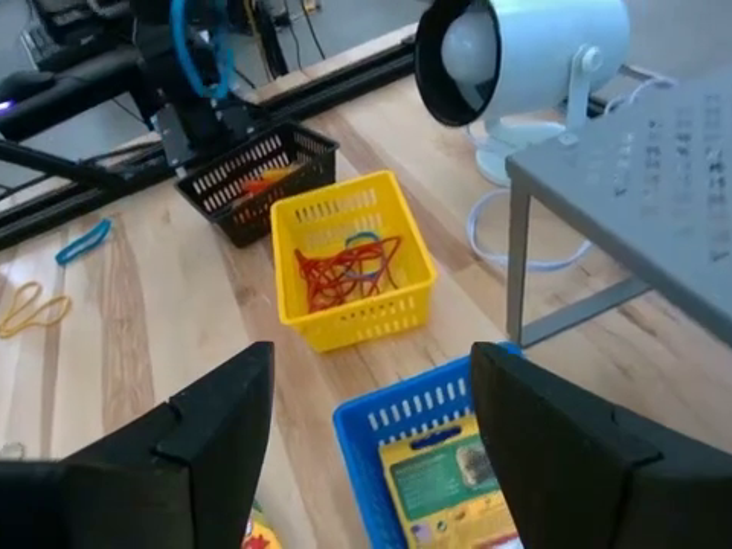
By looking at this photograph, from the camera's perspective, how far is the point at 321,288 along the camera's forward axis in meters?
0.43

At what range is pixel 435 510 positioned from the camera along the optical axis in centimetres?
26.9

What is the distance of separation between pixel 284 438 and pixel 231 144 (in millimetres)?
430

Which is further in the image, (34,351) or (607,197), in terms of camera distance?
(34,351)

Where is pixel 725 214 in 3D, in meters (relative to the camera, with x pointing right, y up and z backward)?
(0.139, 0.023, -0.203)

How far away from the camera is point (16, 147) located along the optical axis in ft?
1.85

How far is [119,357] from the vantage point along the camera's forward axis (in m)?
0.43

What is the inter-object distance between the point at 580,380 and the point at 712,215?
0.16 metres

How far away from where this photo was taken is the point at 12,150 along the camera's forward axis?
0.56m

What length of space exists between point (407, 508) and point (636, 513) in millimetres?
236

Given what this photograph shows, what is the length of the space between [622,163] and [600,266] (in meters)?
0.18

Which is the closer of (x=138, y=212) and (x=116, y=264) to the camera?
(x=116, y=264)

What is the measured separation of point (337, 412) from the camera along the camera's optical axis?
283mm

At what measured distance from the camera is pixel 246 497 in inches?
3.24

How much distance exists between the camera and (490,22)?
404 mm

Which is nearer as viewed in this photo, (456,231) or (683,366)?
(683,366)

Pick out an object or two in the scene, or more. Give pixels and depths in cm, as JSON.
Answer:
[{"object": "crayon box", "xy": [456, 481], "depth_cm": 27.8}, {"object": "blue basket", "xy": [362, 415], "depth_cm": 28.9}]

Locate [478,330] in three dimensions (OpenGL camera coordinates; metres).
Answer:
(0.083, -0.042, -0.379)
